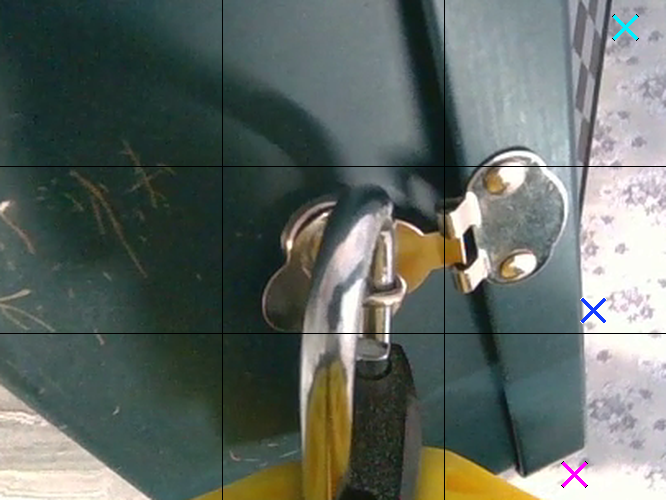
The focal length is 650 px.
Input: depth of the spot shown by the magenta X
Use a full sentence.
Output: The spot shown by the magenta X lies at roughly 67.5 centimeters from the camera.
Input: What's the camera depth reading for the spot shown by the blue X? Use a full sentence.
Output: The spot shown by the blue X sits 68.5 centimeters from the camera.
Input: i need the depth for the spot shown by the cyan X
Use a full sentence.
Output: The spot shown by the cyan X lies at roughly 70.0 centimeters from the camera.
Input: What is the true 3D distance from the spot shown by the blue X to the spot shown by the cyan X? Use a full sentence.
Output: In the real scene, the spot shown by the blue X and the spot shown by the cyan X are separated by 31.4 centimeters, point to point.
